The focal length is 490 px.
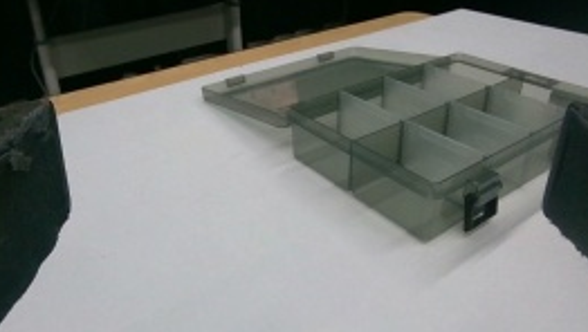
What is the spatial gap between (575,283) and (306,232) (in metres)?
0.142

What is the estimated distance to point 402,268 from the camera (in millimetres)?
268

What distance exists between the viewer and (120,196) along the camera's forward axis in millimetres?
325

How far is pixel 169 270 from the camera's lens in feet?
0.866

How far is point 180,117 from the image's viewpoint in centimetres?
43.2

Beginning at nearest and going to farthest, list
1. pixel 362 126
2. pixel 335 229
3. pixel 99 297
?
1. pixel 99 297
2. pixel 335 229
3. pixel 362 126

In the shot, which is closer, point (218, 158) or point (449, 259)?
point (449, 259)

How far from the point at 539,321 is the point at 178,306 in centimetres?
17.2

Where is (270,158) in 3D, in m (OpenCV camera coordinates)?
(-0.018, -0.006, 0.369)

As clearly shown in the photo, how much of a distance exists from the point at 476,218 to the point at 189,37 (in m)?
1.899

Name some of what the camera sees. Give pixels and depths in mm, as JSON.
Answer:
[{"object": "box", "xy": [423, 131], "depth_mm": 317}]

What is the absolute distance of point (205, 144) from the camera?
388 millimetres

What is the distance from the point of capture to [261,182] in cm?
34.1

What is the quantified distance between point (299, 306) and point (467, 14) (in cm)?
63.3

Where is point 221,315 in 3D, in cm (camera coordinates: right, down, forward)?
(-3.6, 7.2, 23.8)

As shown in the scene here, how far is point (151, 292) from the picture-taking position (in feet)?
0.820

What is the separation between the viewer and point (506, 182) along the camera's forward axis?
1.039ft

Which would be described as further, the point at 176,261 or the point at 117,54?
the point at 117,54
